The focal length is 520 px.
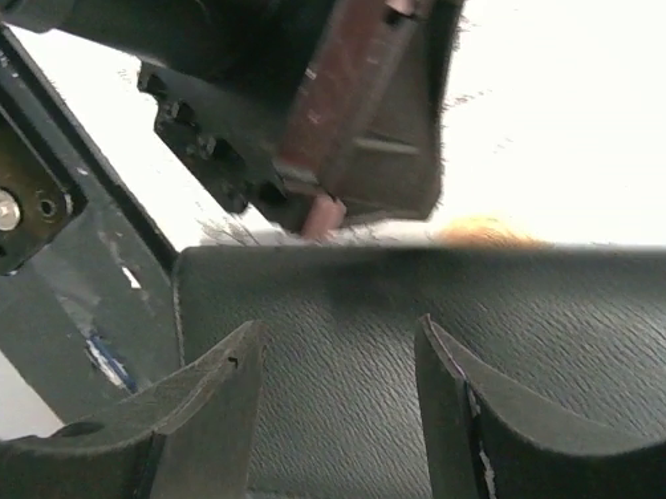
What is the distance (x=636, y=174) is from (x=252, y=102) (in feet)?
0.461

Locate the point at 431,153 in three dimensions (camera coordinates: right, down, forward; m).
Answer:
(0.031, -0.030, 0.163)

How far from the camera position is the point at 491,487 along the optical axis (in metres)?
0.073

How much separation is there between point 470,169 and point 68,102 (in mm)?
171

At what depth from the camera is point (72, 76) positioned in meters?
0.221

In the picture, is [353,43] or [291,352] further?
[291,352]

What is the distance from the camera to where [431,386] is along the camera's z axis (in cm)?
12.2

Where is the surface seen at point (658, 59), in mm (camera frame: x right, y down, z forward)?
(104, -61, 164)

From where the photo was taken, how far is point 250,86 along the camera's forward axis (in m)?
0.101

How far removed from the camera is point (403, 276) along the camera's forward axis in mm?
193

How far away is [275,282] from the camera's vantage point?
20.6 centimetres

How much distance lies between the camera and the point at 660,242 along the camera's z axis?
0.180m

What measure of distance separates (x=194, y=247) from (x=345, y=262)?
66 mm

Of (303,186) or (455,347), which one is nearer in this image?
(303,186)

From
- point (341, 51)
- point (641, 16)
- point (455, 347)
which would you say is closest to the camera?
point (341, 51)

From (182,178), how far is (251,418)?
0.410 feet

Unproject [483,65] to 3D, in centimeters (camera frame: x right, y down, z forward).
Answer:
(5.1, -6.3, 17.8)

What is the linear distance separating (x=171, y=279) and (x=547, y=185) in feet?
0.545

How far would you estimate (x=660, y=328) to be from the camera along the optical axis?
0.574 ft

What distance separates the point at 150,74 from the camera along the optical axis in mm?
132

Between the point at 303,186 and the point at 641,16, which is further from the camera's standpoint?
the point at 641,16

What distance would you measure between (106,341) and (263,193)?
0.653 ft

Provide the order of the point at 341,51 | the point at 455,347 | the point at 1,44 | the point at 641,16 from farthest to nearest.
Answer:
the point at 1,44 → the point at 641,16 → the point at 455,347 → the point at 341,51
